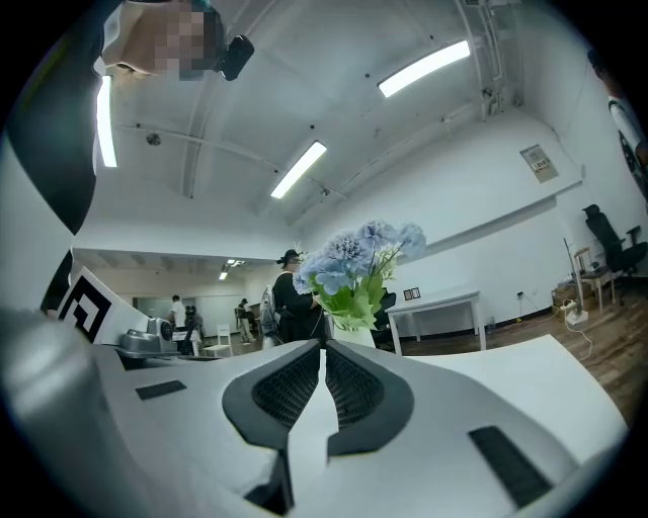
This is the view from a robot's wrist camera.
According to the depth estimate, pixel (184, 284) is 4.53 meters from the camera.
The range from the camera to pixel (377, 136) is 1.99 meters.
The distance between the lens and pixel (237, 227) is 2.99 meters.
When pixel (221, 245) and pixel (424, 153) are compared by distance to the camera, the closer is pixel (424, 153).
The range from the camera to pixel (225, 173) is 2.24 meters.
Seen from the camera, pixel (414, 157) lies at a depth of 2.12 meters.
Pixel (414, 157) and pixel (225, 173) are 3.36 meters apart.
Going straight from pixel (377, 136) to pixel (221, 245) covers 3.43 meters.
